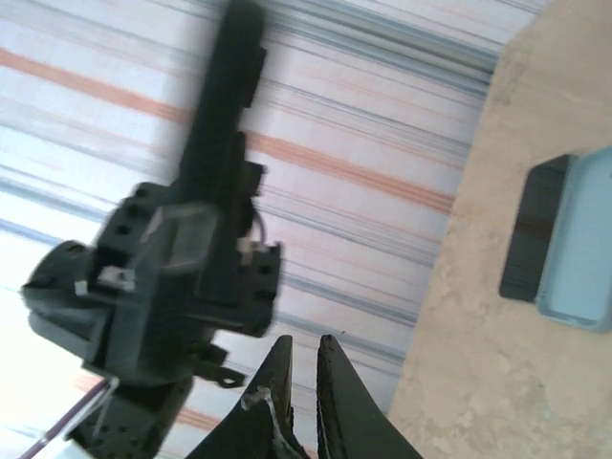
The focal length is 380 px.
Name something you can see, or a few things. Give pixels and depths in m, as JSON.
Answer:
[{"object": "black cased phone", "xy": [222, 115], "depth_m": 0.131}, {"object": "black slab", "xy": [533, 230], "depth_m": 0.374}]

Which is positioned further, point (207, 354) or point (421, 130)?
point (421, 130)

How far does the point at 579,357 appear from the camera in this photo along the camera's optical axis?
28.1cm

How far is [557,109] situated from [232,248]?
421 millimetres

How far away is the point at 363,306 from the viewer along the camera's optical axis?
696mm

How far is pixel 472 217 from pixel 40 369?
0.796 meters

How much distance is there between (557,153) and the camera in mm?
391

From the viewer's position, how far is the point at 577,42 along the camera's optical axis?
0.422 meters

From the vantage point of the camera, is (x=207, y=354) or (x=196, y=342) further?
(x=207, y=354)

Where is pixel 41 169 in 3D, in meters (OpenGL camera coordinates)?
(-0.492, 0.108, -0.701)

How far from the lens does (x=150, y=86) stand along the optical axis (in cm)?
70.7

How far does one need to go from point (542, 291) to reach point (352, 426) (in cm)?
34.3

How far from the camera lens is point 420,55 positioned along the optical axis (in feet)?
2.284

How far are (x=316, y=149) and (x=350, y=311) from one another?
0.307 metres

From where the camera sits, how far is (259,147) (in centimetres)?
70.4

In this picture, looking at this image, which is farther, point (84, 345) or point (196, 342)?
point (84, 345)

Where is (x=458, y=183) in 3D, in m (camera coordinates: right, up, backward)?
(0.290, 0.082, -0.702)

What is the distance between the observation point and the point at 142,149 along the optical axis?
27.71 inches
